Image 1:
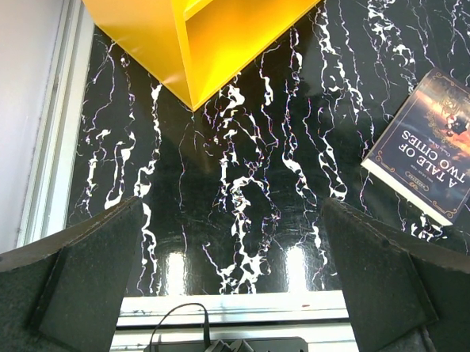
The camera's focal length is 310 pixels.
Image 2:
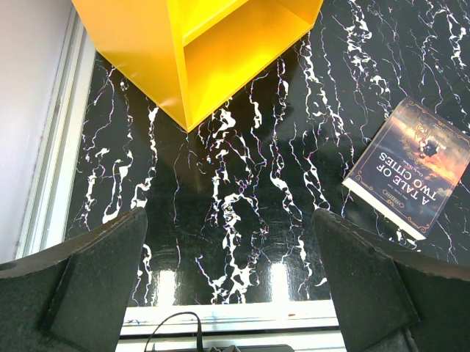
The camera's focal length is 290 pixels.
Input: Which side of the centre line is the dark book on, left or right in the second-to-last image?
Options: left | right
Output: right
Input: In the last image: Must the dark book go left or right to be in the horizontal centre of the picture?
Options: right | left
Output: left
